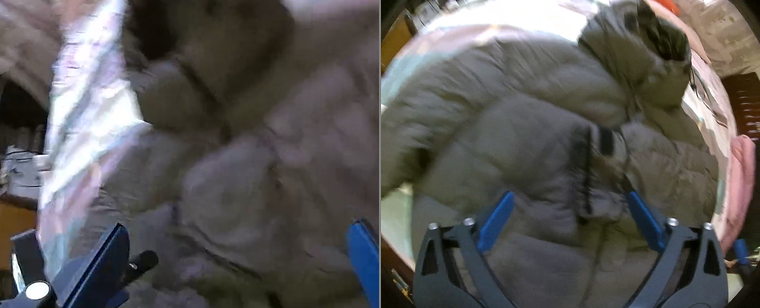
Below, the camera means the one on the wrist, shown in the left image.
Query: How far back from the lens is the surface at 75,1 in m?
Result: 1.15 meters
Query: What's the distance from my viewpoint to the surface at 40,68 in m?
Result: 1.66 meters
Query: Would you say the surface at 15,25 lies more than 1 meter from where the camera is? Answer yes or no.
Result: yes
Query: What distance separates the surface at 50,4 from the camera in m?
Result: 1.51 meters
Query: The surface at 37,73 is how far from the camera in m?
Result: 1.66 meters
